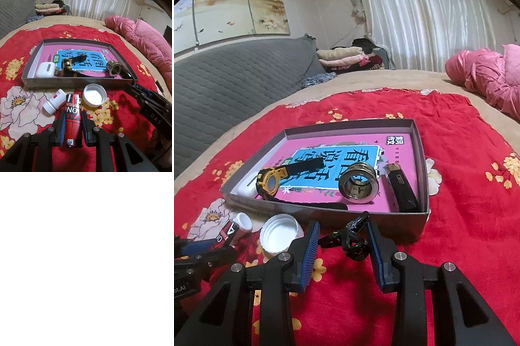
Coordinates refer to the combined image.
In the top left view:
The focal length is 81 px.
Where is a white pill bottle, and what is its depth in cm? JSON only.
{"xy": [54, 101], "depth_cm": 14.0}
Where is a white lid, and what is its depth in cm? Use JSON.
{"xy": [94, 96], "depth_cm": 16.9}
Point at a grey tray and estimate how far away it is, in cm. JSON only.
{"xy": [61, 84], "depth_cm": 16.9}
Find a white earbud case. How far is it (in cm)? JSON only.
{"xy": [46, 70], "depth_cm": 17.2}
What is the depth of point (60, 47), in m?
0.28
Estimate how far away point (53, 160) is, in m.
0.10
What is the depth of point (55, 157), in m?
0.10
